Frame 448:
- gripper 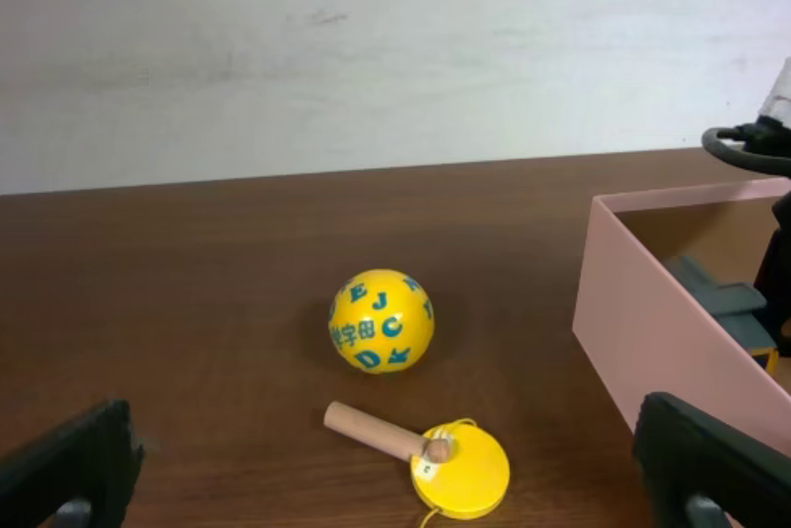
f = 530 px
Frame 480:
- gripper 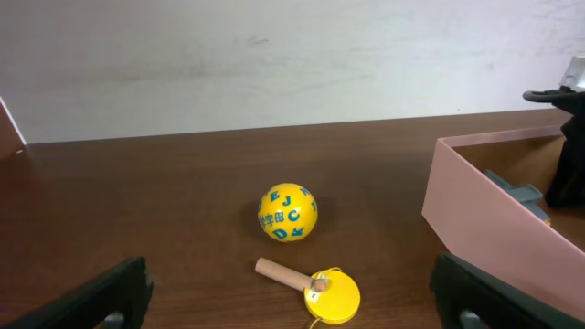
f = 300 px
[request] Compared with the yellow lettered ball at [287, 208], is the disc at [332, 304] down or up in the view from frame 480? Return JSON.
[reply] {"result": "down"}
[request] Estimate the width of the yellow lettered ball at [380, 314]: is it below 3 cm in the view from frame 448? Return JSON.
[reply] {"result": false}
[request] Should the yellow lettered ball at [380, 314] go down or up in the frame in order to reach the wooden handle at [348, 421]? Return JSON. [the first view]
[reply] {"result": "down"}
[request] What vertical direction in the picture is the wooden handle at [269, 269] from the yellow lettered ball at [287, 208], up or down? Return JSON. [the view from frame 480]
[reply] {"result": "down"}
